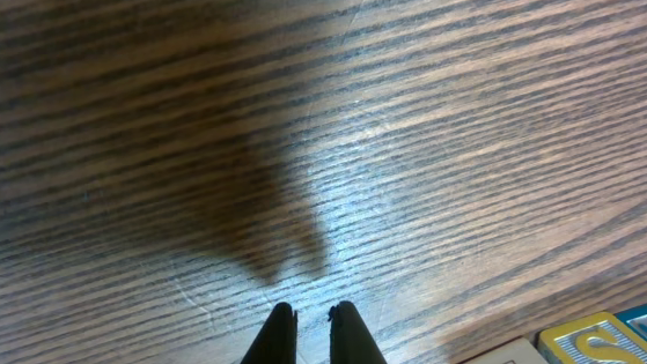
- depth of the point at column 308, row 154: 8.8 centimetres
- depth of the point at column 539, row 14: 8.6 centimetres
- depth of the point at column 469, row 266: 11.7 centimetres
